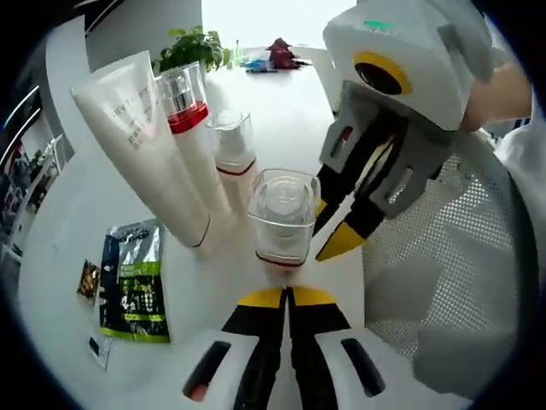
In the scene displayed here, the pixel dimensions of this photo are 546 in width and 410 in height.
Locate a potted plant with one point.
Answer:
[192, 47]

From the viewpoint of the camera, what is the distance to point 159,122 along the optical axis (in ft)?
0.287

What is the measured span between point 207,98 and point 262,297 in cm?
62.9

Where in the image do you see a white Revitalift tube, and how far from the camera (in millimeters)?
[141,145], 74 millimeters

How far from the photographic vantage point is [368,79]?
0.056 meters

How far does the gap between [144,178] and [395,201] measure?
0.148 meters

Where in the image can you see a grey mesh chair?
[444,282]

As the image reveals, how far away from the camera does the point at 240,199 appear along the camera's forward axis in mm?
157

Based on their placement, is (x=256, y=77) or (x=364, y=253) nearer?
(x=364, y=253)

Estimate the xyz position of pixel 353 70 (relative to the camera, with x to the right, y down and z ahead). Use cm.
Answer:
(3.7, -6.5, 6.4)

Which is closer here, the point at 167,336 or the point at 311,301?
the point at 311,301

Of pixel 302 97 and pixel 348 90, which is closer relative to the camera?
pixel 348 90

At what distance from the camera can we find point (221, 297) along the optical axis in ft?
0.504

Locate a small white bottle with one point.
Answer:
(281, 218)

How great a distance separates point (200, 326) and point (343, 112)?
0.220m

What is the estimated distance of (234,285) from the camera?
0.161 m

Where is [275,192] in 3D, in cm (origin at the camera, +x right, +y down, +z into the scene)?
(-0.1, -0.5, 6.7)

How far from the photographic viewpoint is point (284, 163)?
0.271m

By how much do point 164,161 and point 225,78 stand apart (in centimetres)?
90.5

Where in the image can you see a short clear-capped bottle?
(232,149)

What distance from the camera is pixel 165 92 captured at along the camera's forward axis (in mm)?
90

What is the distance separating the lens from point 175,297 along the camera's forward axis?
149 millimetres

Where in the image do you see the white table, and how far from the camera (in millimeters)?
[281, 102], 439 millimeters
